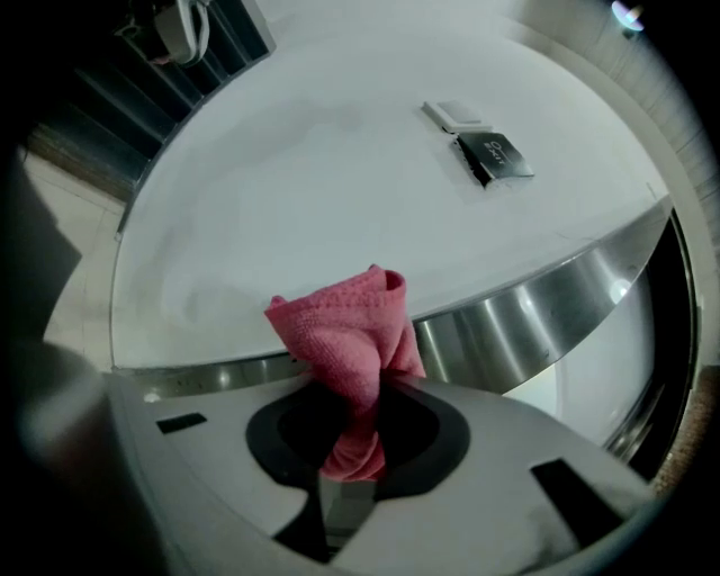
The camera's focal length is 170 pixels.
Q: Along the viewing direction, how far away is the cloth near [348, 333]? Use centimetres.
A: I'd say 7.7 centimetres.
Q: Determine whether pixel [348, 187] is positioned farther from the camera than pixel [486, 291]. Yes or no?
A: Yes.
Q: How far into the scene is pixel [428, 156], counting from the camera? Use centimetres.
A: About 16.5 centimetres.
